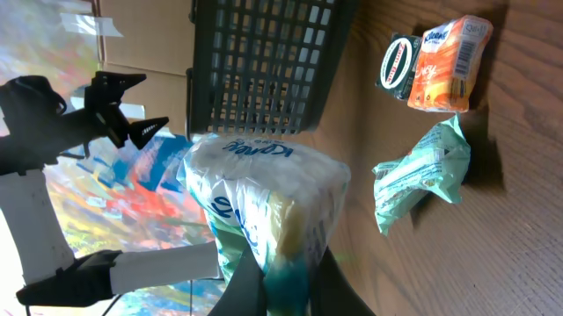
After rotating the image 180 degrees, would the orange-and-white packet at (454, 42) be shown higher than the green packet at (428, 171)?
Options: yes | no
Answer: no
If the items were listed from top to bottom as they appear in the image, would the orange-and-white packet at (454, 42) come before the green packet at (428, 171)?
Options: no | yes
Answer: yes
